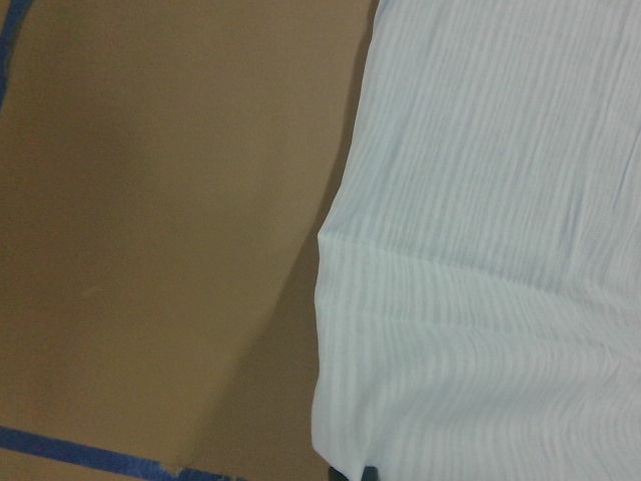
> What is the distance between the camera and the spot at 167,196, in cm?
~22.4 centimeters
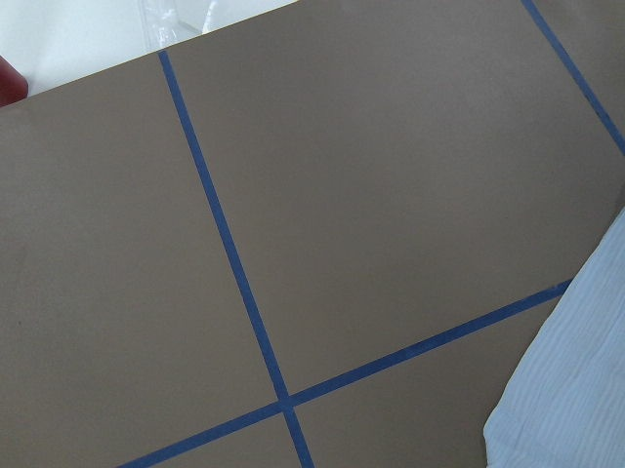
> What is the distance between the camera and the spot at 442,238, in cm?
~43.5 centimeters
